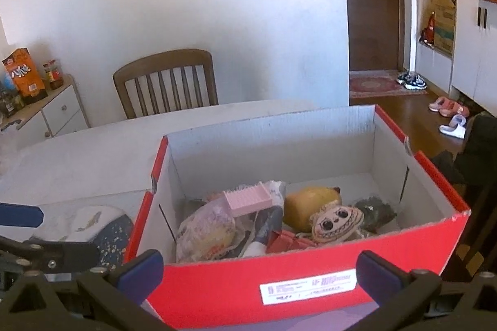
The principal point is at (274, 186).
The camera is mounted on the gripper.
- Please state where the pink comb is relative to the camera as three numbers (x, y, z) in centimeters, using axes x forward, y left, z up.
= 30.9, 0.9, -1.7
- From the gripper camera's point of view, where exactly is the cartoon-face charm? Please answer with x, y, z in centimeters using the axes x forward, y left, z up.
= 27.7, -6.8, -3.8
